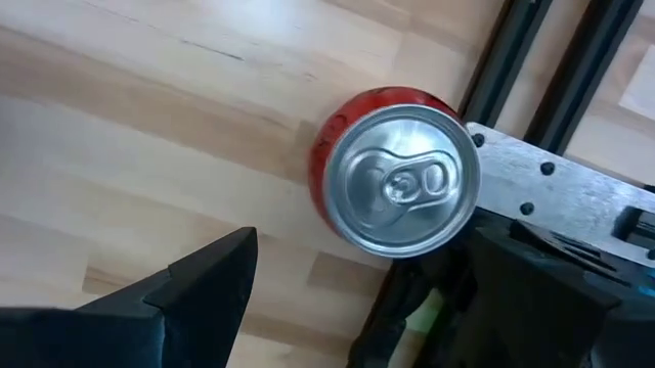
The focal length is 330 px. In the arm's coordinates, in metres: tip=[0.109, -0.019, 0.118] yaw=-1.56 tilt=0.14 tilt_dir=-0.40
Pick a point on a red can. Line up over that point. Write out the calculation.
Red can: pixel (397, 171)
Going straight down, the gripper lands at: (361, 234)
Gap right in the picture ≈ 0.012 m
Gap up in the picture ≈ 0.023 m
Picture right, in the arm's axes = (cos(yaw), sin(yaw)) = (cos(-1.56), sin(-1.56)) = (0.011, -1.000)
Picture up, in the arm's axes = (-sin(yaw), cos(yaw)) = (1.000, 0.011)
Move = gap right * picture right + gap up * picture up = 0.012 * (0.011, -1.000) + 0.023 * (1.000, 0.011) = (0.023, -0.012) m
Target = tip + move = (0.109, -0.019) + (0.023, -0.012) = (0.132, -0.031) m
Distance to move = sqrt(0.023^2 + (-0.012)^2) = 0.026 m
Already lined up (within 0.02 m)? 0.026 >= 0.02, so no
